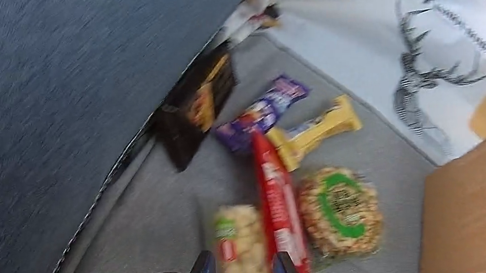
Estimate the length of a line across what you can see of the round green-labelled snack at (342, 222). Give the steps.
Physical size ≈ 7.6 cm
Edge pixels: (329, 167), (350, 256)
Apparent size = √((350 − 329)² + (256 − 167)²) = 91 px
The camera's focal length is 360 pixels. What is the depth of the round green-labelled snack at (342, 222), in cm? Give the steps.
Distance from the camera = focal length × physical size ÷ apparent size = 360 × 7.6 ÷ 91 = 30.1 cm
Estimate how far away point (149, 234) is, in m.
0.23
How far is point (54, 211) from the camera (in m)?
0.12
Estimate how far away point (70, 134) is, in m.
0.12
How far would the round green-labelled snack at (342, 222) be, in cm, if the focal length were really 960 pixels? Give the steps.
Distance from the camera = focal length × physical size ÷ apparent size = 960 × 7.6 ÷ 91 = 80.2 cm
